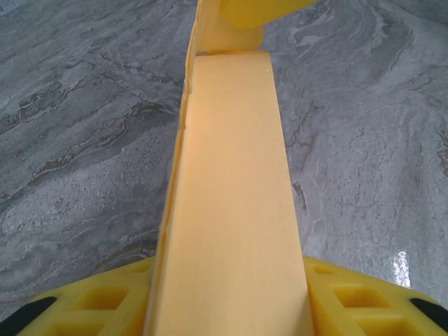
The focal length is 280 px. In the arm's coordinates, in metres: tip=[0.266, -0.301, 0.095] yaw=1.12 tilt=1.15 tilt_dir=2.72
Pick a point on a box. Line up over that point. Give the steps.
Box: pixel (231, 181)
Spot straight below the gripper: (231, 271)
Error right in the picture ≈ 0.002 m
Error up in the picture ≈ 0.019 m
Picture right, in the arm's axes = (cos(yaw), sin(yaw)) = (cos(1.12), sin(1.12)) = (0.436, 0.900)
Picture up, in the arm's axes = (-sin(yaw), cos(yaw)) = (-0.900, 0.436)
Move = error right × picture right + error up × picture up = 0.002 × (0.436, 0.900) + 0.019 × (-0.900, 0.436) = (-0.016, 0.010) m
Target = tip + move = (0.266, -0.301) + (-0.016, 0.010) = (0.250, -0.291) m
Length of the move = √((-0.016)² + 0.010²) = 0.019 m
Lined up before moving (within 0.02 m)? 0.019 < 0.02, so yes
